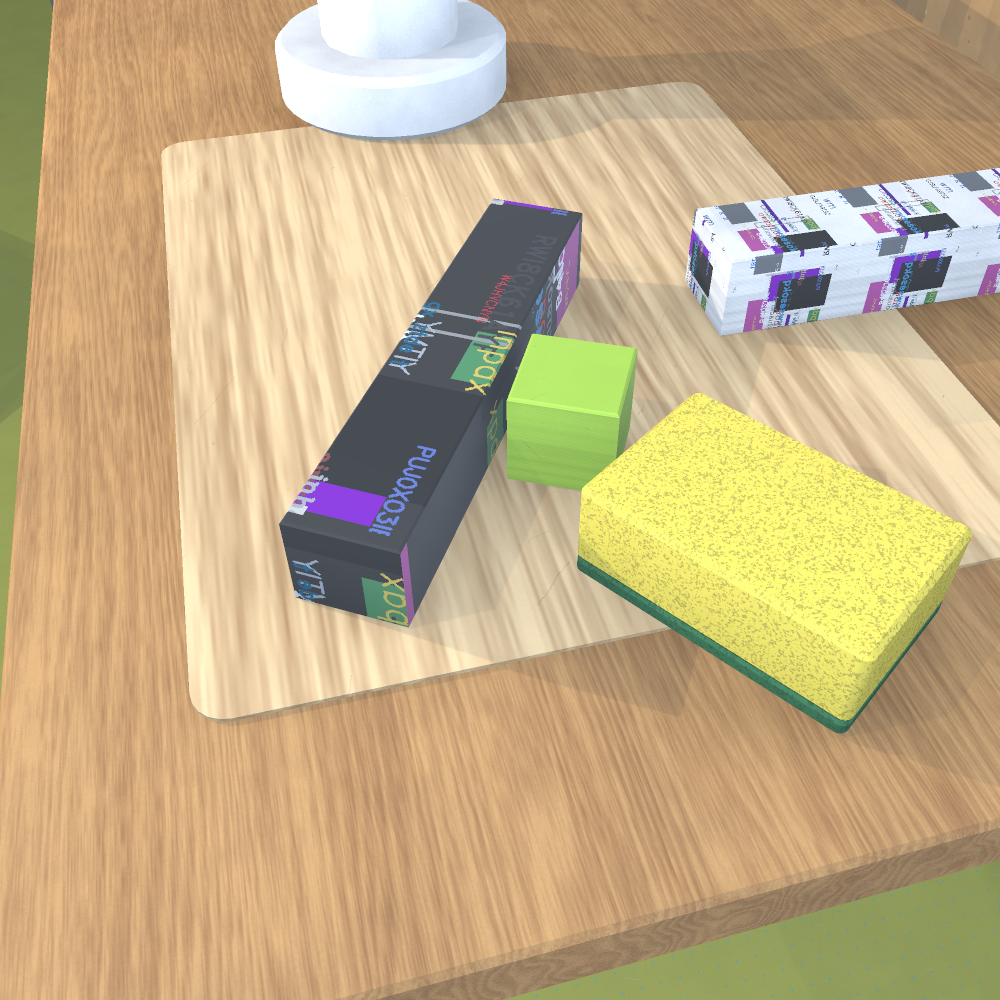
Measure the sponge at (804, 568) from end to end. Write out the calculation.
Physical size ≈ 10.7 cm
Edge pixels: (623, 453), (916, 639)
Size in pixels = √((916 - 623)² + (639 - 453)²) = 347 px
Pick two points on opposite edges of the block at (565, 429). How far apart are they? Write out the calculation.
Physical size ≈ 5.4 cm
Edge pixels: (558, 486), (578, 340)
Size in pixels = √((578 - 558)² + (486 - 340)²) = 147 px
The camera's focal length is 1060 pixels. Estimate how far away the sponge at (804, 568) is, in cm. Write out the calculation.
Distance = focal length × physical size / size in pixels = 1060 × 10.7 / 347 = 32.7 cm
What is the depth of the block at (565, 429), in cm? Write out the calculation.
Distance = focal length × physical size / size in pixels = 1060 × 5.4 / 147 = 38.9 cm
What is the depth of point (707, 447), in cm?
35.1
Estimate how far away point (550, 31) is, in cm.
69.3
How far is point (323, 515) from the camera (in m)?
0.333
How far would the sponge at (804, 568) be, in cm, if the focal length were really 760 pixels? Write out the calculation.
Distance = focal length × physical size / size in pixels = 760 × 10.7 / 347 = 23.4 cm
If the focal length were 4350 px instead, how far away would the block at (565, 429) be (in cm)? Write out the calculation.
Distance = focal length × physical size / size in pixels = 4350 × 5.4 / 147 = 159.8 cm
